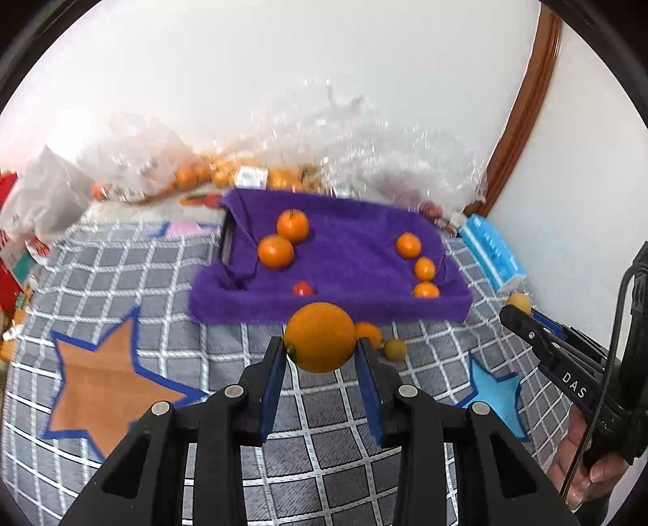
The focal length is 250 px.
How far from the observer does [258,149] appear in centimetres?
37.8

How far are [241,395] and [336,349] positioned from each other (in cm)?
4.7

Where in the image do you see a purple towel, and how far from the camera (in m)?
(348, 259), 0.334 m

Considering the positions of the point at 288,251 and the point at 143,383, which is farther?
the point at 288,251

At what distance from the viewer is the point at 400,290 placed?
0.32m

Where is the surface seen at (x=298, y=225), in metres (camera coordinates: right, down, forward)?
(-0.026, -0.070, 0.312)

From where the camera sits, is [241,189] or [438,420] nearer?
[438,420]

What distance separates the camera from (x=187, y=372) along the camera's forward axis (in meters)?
0.18

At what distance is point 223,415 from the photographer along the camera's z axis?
0.06 meters

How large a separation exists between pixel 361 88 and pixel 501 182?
48.5cm

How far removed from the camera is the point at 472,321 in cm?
31.8

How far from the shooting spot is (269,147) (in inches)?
14.95

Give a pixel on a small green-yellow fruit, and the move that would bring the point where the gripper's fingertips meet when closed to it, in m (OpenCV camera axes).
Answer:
(395,348), offset (0.079, 0.035, 0.114)

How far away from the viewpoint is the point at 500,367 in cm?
26.7

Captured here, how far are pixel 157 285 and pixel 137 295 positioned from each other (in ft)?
0.09

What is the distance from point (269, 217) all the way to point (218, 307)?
0.18 metres

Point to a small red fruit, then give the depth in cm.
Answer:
(303, 289), 25.7 cm

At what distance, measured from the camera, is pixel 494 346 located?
0.29 meters

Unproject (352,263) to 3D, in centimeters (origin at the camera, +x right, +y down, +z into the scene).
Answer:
(4.4, -2.3, 33.1)
